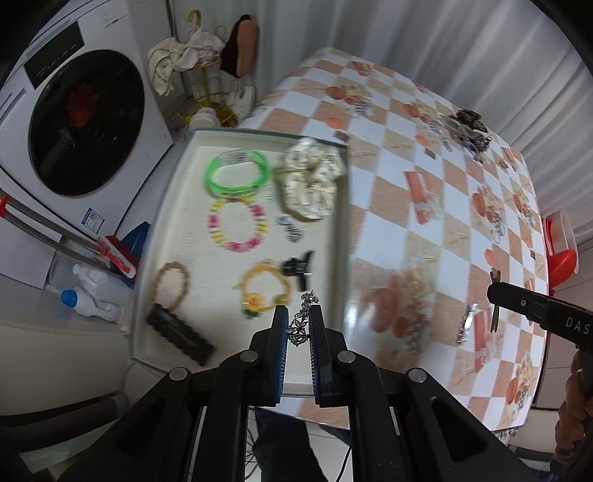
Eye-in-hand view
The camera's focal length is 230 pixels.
Q: What's the camera's distance to the surface at [255, 213]?
A: Roughly 256 millimeters
Q: Farther one, the surface at [330, 62] or the surface at [244, 156]?
A: The surface at [330, 62]
Q: Estimate the distance from the camera to the surface at [220, 361].
A: Roughly 208 millimeters
Q: Let me check the distance from the surface at [163, 350] to the surface at [244, 156].
A: Roughly 254 millimeters
Q: Could you estimate how far the surface at [196, 117] is from the camera?
A: Roughly 706 millimeters
Q: Any idea how far the surface at [437, 315] is from the surface at [330, 62]?
A: Roughly 580 millimeters
Q: Using depth, how far is the surface at [255, 213] from the surface at [220, 361]?
A: Roughly 167 millimeters
Q: Need depth of the surface at [437, 315] from the camera.
A: Roughly 254 millimeters
